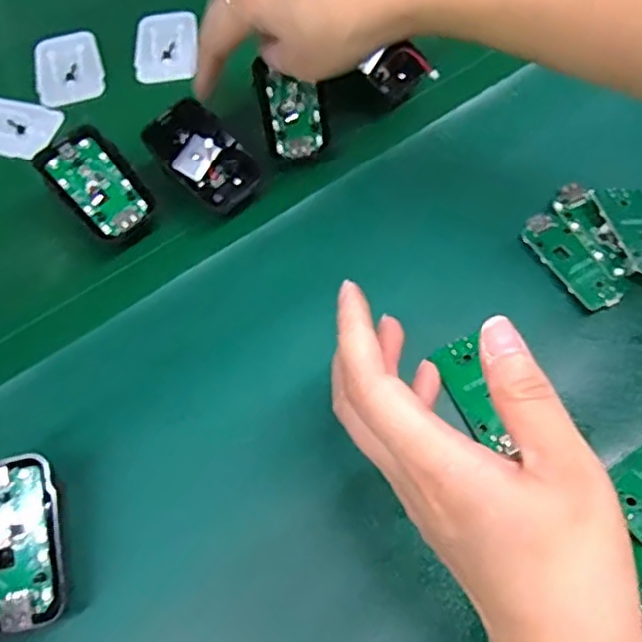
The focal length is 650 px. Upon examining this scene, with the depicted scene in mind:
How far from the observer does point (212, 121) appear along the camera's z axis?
0.391 meters

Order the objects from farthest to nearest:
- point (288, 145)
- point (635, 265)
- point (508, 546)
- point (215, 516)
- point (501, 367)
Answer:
point (288, 145), point (635, 265), point (215, 516), point (501, 367), point (508, 546)

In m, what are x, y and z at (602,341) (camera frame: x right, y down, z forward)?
(0.147, 0.011, 0.338)

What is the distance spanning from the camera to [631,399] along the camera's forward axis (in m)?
0.321

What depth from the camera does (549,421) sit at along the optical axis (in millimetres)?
204

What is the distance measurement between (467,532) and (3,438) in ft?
0.787

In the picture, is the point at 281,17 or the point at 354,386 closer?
the point at 354,386

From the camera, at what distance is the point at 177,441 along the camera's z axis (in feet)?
1.048

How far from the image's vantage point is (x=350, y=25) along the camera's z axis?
0.298m

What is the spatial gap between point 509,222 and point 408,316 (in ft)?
0.278

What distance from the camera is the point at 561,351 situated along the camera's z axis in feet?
1.104

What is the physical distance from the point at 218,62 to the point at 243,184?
0.071 meters

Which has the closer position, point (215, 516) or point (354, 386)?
point (354, 386)

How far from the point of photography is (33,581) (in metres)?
0.270

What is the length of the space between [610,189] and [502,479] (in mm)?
248

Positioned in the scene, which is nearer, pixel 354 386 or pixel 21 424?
pixel 354 386

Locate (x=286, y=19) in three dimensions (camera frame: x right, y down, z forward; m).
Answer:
(-0.016, -0.142, 0.305)

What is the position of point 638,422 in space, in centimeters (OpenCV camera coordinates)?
(15.3, 4.9, 31.3)

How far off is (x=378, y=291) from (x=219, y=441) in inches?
4.64

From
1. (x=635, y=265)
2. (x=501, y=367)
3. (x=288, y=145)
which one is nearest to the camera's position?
(x=501, y=367)

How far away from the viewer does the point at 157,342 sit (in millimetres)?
342

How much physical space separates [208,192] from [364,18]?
5.68 inches

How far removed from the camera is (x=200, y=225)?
0.390m
